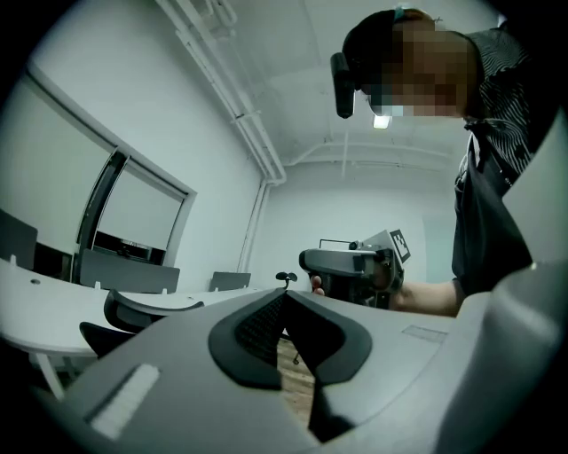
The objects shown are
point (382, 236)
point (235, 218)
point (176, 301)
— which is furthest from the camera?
point (235, 218)

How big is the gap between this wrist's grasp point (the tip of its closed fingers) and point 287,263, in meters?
2.131

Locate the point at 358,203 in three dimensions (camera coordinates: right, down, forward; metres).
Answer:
(1.336, -0.378, 2.202)

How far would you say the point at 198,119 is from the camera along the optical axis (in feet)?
3.560

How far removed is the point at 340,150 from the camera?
92.66 inches

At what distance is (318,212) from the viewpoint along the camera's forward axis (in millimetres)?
2335

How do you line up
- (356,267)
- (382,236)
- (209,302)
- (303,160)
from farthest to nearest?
(303,160)
(209,302)
(382,236)
(356,267)

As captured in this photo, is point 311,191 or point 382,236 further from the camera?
point 311,191

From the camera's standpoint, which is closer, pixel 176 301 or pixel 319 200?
pixel 176 301

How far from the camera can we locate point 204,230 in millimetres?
1395

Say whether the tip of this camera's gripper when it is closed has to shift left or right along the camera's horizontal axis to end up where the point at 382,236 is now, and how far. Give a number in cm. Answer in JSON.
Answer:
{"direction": "right", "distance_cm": 15.5}

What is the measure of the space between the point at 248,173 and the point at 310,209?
1252mm

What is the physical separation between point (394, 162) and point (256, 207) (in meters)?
2.962

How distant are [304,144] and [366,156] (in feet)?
4.105

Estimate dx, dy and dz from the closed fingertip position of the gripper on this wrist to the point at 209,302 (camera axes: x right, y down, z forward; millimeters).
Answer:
(-703, 689, 959)

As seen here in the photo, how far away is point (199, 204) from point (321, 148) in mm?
2429

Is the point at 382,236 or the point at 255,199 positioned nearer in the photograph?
the point at 382,236

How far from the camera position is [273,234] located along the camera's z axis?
2.400 metres

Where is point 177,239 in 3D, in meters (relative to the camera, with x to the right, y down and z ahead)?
(-1.035, 0.151, 1.114)

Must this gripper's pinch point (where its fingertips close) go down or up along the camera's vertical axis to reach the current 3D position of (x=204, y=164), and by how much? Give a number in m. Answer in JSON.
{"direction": "up", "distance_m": 0.727}

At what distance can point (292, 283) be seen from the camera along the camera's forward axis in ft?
6.635

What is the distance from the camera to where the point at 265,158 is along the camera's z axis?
200.2 centimetres

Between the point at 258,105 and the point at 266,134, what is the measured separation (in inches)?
32.11

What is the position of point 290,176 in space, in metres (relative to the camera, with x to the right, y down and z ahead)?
(0.156, -1.029, 2.784)

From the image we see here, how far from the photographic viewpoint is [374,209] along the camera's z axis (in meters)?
2.080

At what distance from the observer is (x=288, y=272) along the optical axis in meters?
2.096

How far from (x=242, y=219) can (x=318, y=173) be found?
70.30 inches
